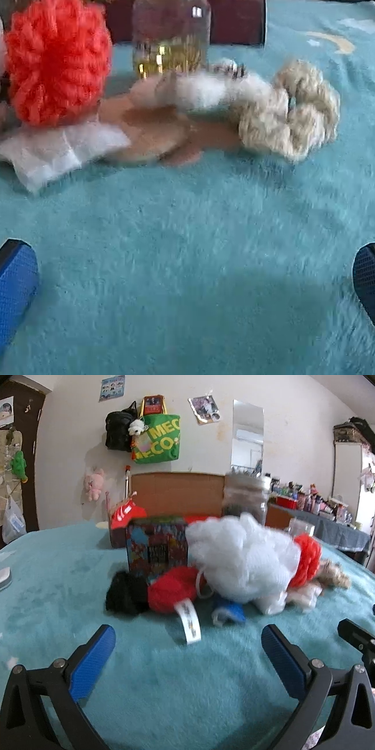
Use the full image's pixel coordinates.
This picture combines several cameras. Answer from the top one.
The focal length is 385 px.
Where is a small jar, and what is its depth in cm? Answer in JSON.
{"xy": [172, 19], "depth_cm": 19.2}
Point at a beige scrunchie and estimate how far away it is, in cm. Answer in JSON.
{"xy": [290, 112], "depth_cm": 16.6}
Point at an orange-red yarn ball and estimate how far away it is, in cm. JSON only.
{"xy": [58, 56], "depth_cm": 14.6}
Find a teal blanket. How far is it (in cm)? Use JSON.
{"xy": [259, 224], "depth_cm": 13.7}
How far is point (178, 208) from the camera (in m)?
0.144
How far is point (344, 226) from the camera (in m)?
0.135
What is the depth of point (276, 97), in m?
0.168
